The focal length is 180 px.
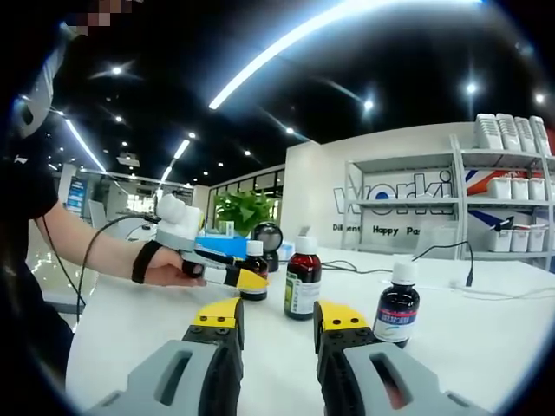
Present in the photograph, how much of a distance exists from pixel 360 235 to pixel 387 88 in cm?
219.6

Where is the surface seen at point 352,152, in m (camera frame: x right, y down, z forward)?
(1.161, -1.067, 2.876)

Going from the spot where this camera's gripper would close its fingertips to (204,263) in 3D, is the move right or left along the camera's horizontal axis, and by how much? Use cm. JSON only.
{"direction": "left", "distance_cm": 12.6}

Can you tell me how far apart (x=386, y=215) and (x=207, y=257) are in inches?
103.73

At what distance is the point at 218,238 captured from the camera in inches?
20.51

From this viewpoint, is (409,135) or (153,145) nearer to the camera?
(409,135)

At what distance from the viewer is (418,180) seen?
2050 millimetres

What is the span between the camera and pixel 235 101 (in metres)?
2.518

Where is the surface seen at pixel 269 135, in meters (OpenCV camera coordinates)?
(-0.319, -1.628, 3.551)

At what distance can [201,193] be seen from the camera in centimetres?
635.3

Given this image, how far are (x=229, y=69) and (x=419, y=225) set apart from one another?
3.290 m

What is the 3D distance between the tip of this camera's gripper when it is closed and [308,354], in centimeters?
9.0

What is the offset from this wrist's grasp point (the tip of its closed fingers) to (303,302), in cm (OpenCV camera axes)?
(1.4, 5.8, 9.0)

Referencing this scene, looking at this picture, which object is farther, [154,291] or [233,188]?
[233,188]

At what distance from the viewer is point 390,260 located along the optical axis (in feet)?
2.355

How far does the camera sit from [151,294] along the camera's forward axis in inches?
8.85

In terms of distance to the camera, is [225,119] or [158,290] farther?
[225,119]

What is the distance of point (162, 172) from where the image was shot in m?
5.527

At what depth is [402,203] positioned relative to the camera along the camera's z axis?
1.867 m

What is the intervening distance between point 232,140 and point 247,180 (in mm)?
2025

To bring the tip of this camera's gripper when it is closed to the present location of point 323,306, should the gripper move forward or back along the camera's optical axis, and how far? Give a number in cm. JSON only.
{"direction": "back", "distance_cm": 3.5}

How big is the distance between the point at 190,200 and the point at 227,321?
6878 mm

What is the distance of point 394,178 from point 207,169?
535.5 centimetres

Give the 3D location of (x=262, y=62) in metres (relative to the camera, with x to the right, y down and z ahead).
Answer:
(-0.242, -1.636, 1.472)

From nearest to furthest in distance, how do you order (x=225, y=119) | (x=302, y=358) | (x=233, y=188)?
(x=302, y=358) < (x=225, y=119) < (x=233, y=188)

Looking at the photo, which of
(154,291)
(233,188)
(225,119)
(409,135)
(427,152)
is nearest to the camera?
(154,291)

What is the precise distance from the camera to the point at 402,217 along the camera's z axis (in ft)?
7.199
